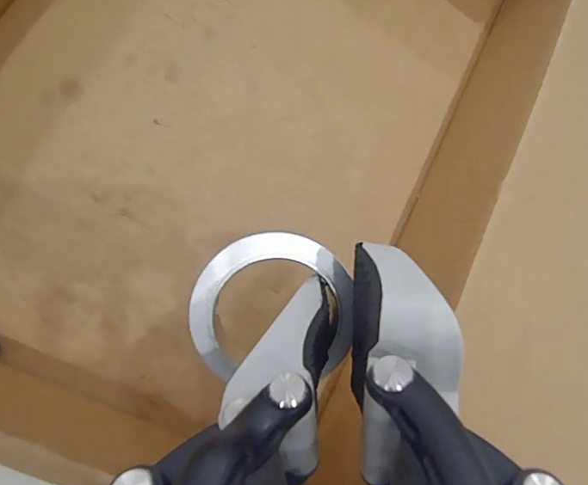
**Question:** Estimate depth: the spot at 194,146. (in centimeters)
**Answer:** The spot at 194,146 sits about 19.6 centimetres away.

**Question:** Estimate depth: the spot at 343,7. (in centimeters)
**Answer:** The spot at 343,7 sits about 22.5 centimetres away.

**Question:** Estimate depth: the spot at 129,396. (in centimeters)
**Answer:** The spot at 129,396 sits about 17.3 centimetres away.

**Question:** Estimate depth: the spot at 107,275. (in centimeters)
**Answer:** The spot at 107,275 sits about 17.9 centimetres away.

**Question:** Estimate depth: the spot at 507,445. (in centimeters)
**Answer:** The spot at 507,445 sits about 15.3 centimetres away.

